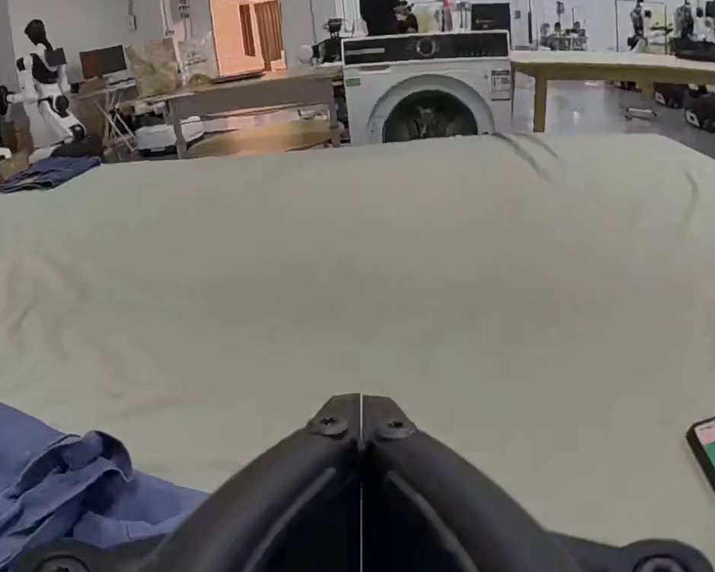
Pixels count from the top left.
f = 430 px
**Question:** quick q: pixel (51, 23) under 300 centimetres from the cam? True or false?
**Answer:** False

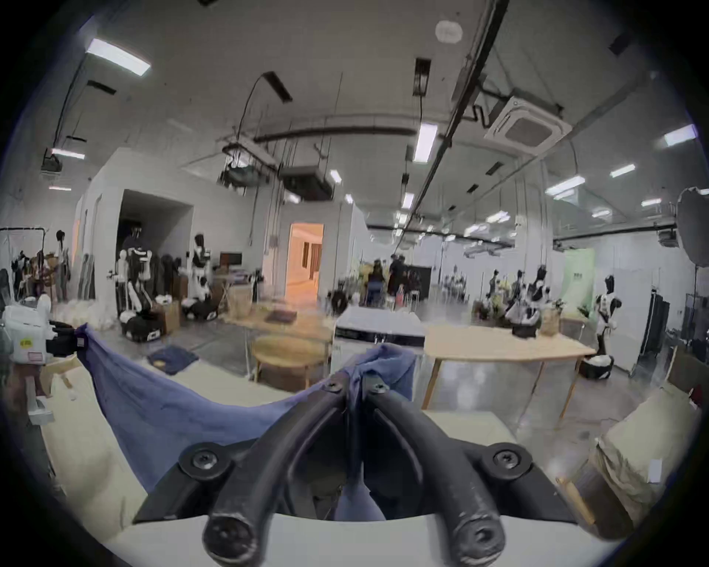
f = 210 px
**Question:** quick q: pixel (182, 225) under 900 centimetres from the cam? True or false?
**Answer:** True

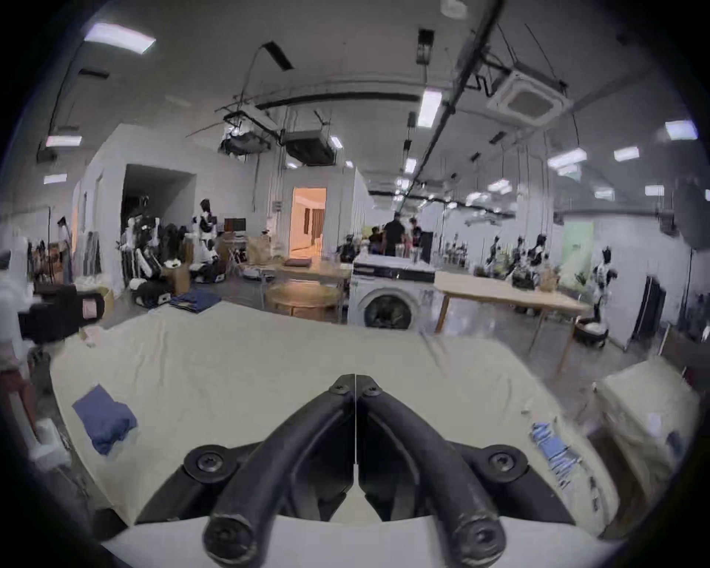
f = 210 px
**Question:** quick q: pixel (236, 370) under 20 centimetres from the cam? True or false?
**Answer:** False

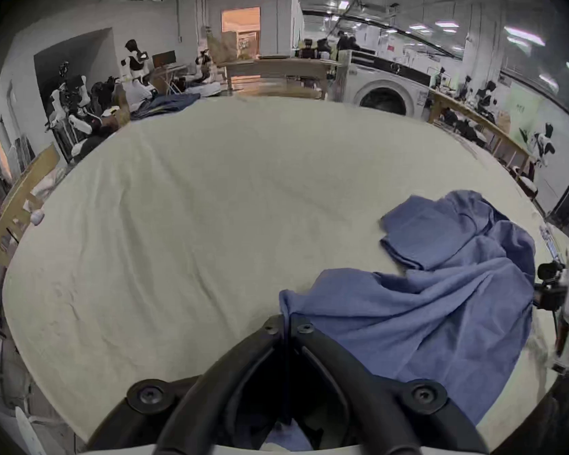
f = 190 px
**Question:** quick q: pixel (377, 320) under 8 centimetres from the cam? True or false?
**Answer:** False

